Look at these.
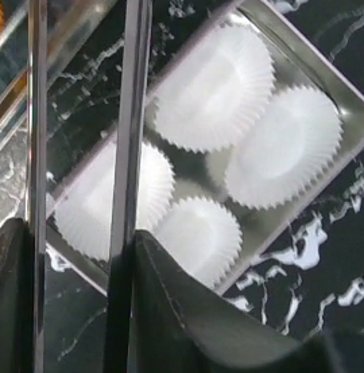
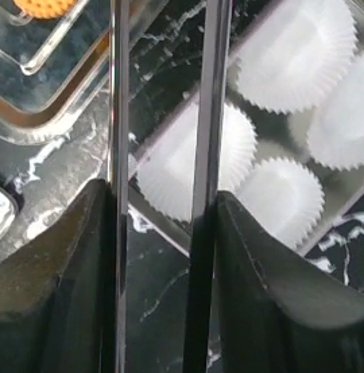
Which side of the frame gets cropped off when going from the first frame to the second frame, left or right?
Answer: right
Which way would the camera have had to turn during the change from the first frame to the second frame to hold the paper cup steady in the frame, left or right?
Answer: right
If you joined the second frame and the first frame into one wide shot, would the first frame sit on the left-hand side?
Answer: no
